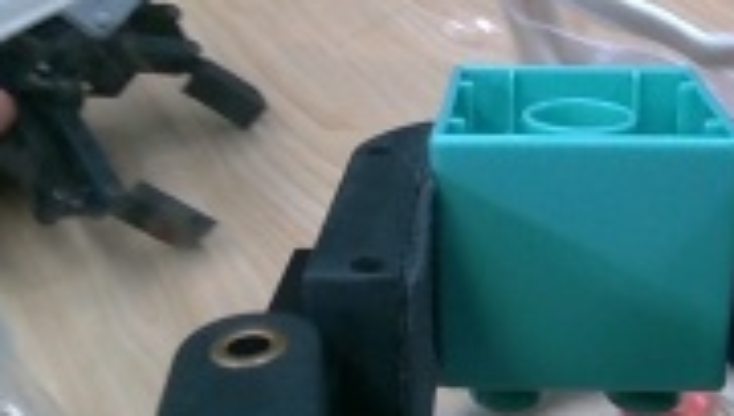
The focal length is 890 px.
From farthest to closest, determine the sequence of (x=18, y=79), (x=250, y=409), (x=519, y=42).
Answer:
1. (x=18, y=79)
2. (x=519, y=42)
3. (x=250, y=409)

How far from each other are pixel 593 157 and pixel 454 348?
0.084 feet

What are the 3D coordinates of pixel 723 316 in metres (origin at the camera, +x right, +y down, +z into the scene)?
(0.037, 0.011, 0.090)

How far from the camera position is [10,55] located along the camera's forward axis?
0.387 metres

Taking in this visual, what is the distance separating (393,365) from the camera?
0.243 feet

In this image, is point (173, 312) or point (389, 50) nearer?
point (173, 312)

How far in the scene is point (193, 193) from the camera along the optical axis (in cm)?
45.4

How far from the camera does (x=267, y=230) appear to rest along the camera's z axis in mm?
432

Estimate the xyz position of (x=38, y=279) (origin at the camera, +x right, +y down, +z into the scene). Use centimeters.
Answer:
(-14.6, 3.1, 43.2)

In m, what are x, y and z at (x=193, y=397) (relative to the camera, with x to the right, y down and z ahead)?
(-0.012, 0.013, 0.066)

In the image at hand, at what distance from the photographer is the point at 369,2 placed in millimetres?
539

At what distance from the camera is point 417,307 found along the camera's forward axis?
78 millimetres

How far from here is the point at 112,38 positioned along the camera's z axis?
0.429 m

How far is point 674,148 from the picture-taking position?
0.280 ft

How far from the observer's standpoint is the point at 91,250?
43.9 centimetres

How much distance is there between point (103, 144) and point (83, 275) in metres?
0.086

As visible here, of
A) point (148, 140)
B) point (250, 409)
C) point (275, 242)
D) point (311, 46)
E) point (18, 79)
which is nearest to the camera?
point (250, 409)

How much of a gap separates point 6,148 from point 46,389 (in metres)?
0.104

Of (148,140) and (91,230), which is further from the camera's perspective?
(148,140)

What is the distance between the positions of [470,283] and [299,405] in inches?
1.31

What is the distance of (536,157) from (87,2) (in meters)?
0.313
